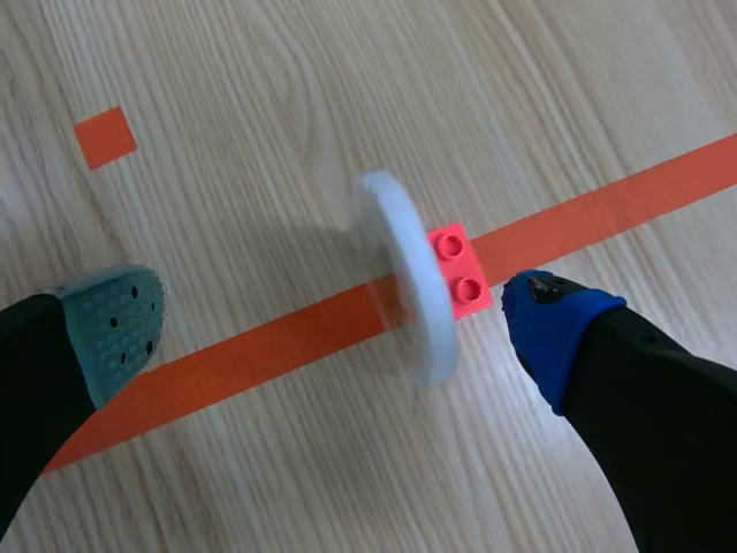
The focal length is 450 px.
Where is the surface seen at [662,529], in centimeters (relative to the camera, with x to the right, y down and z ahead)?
(4.5, 4.0, 7.0)

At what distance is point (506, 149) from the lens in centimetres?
18.5

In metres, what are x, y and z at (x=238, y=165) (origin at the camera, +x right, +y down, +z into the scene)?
(-0.054, -0.043, 0.179)

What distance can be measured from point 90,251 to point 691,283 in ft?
0.777

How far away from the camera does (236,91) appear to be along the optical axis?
0.184 m

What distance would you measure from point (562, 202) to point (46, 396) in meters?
0.177

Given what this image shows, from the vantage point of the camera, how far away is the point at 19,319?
7.7 cm

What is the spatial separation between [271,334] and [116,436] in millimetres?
66

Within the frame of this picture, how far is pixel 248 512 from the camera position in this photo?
159mm

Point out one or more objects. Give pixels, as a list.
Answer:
- white leaf card [404, 278]

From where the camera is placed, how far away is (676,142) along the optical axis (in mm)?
189

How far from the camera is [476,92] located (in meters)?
0.188

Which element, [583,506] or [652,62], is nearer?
[583,506]

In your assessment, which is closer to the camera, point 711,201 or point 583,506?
point 583,506

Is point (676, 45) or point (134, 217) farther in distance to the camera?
point (676, 45)

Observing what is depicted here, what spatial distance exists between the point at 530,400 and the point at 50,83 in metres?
0.228

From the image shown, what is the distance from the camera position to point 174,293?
17.0 centimetres

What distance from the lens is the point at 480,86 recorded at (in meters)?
0.189
